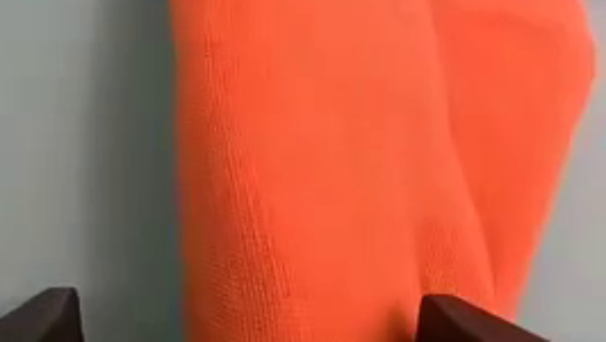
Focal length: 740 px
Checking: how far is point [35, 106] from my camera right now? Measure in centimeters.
about 11.7 cm
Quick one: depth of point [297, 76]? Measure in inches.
about 4.8 in
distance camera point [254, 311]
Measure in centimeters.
about 10.6 cm
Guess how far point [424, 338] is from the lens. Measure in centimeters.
about 10.9 cm
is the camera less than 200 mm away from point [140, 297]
yep
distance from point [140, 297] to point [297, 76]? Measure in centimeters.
about 4.4 cm
